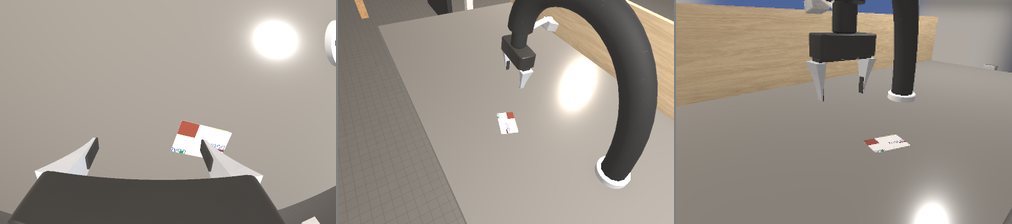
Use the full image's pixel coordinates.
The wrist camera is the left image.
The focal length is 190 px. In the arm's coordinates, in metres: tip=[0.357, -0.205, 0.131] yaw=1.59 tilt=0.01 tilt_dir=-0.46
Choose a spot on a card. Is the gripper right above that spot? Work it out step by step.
Card: pixel (193, 137)
Spot straight below the gripper: (150, 107)
Error right in the picture ~ 0.066 m
Error up in the picture ~ -0.047 m
Picture right, in the arm's axes = (cos(yaw), sin(yaw)) = (cos(1.59), sin(1.59)) = (-0.019, 1.000)
Picture up, in the arm's axes = (-sin(yaw), cos(yaw)) = (-1.000, -0.019)
Move = error right * picture right + error up * picture up = 0.066 * (-0.019, 1.000) + (-0.047) * (-1.000, -0.019) = (0.046, 0.067) m
Goal = tip + move = (0.357, -0.205) + (0.046, 0.067) = (0.403, -0.138) m
Length of the move = sqrt(0.046**2 + 0.067**2) = 0.081 m
Lined up (within 0.02 m)? 0.081 >= 0.02, so no
